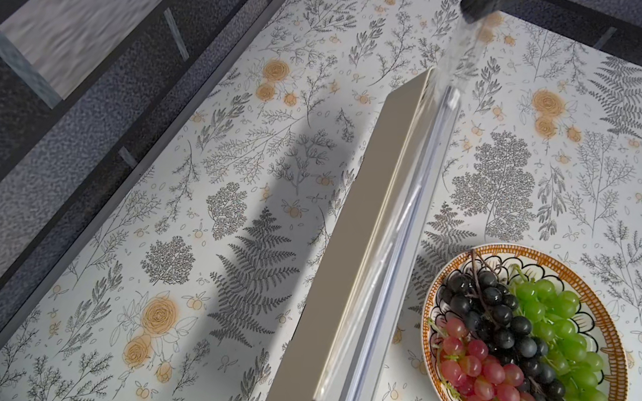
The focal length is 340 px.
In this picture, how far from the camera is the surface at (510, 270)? 394 millimetres
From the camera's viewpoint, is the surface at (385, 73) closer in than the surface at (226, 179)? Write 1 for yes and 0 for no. 0
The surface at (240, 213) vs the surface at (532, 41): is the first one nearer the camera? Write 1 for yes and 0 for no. 1
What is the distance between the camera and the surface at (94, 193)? 429 millimetres
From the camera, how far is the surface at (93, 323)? 366 millimetres
